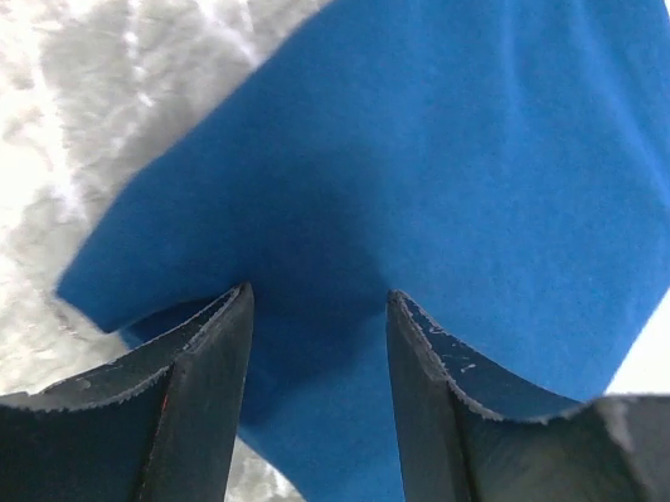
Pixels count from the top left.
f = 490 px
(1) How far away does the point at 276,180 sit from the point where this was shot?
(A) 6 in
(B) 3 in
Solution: (A)
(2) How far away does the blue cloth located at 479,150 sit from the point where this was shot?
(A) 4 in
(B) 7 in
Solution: (B)
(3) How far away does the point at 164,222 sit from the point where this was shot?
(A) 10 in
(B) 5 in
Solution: (B)
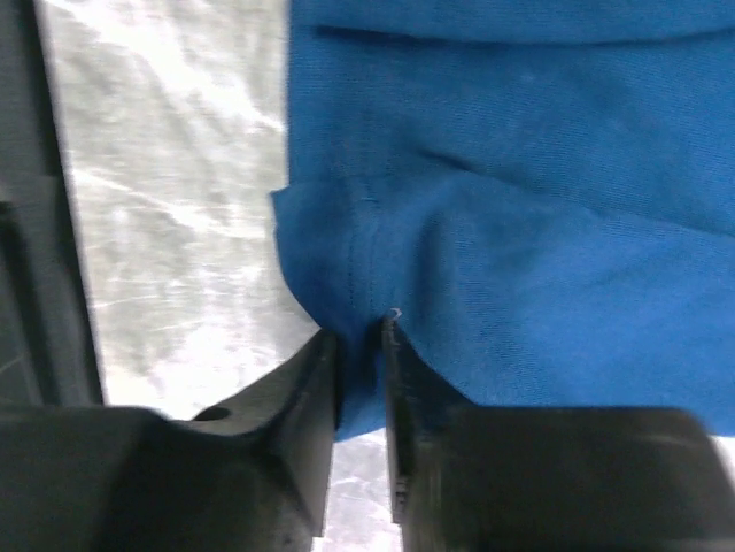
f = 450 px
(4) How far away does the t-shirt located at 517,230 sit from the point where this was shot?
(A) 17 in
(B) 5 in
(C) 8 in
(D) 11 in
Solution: (B)
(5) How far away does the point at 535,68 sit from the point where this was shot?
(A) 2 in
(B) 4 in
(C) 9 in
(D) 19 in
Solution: (B)
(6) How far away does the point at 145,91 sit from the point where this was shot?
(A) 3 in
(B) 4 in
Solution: (B)
